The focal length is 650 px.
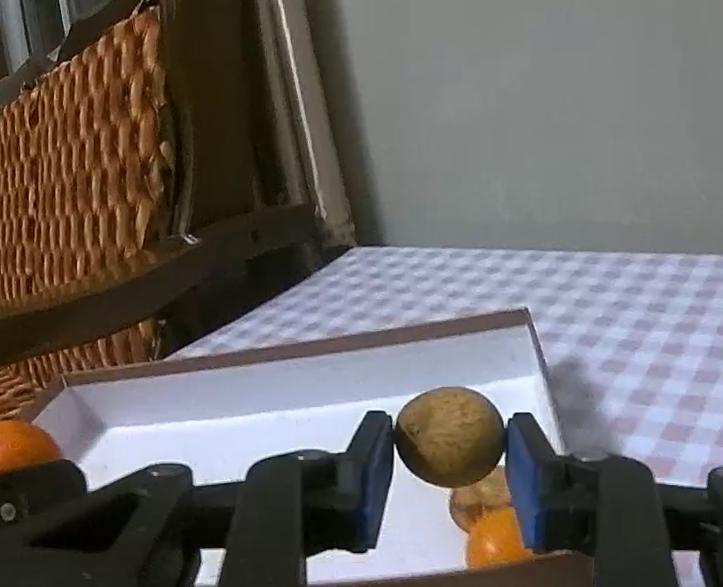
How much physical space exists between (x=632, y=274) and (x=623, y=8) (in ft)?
0.785

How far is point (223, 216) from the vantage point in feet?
2.443

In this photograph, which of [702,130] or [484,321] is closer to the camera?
[484,321]

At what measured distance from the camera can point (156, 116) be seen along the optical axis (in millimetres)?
719

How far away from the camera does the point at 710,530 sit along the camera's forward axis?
0.080 m

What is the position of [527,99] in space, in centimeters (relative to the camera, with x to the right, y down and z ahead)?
(16.0, -19.1, 61.8)

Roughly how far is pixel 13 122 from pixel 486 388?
1.133m

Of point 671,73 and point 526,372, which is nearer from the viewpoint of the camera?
point 526,372

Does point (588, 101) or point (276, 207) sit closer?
point (588, 101)

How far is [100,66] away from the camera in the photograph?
0.815 m

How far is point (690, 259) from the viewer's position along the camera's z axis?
0.510 m

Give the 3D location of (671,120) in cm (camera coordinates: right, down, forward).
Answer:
(27.1, -15.3, 52.4)

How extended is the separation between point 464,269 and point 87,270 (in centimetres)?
53.2

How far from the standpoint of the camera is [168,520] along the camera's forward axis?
3.23 inches

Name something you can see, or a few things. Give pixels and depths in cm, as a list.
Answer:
- small brown fruit (449, 437): 13.6 cm
- box (254, 406): 42.2 cm

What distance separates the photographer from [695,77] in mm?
494

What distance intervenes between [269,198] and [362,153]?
0.415 ft

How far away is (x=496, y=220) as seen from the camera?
2.280 ft
